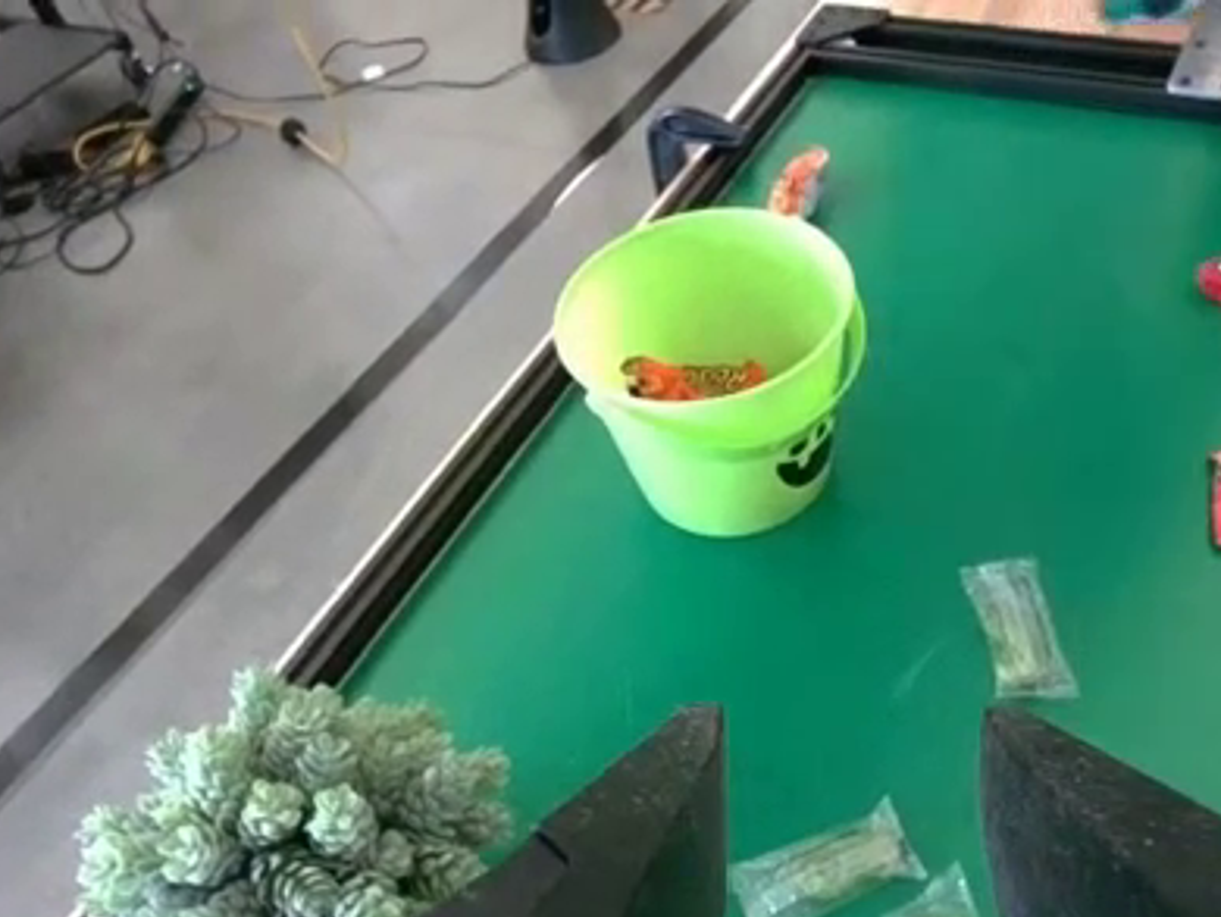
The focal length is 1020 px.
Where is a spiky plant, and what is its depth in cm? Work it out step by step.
Location: (320, 815)
Edges: (89, 813), (508, 813)
Span in the image = 508 - 89 = 419 px
Real span: about 14.4 cm
Depth = focal length * real span / span in the image = 1020 * 14.4 / 419 = 35.1 cm
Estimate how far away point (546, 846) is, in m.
0.07
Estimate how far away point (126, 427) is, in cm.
198.9
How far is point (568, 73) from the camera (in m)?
2.64
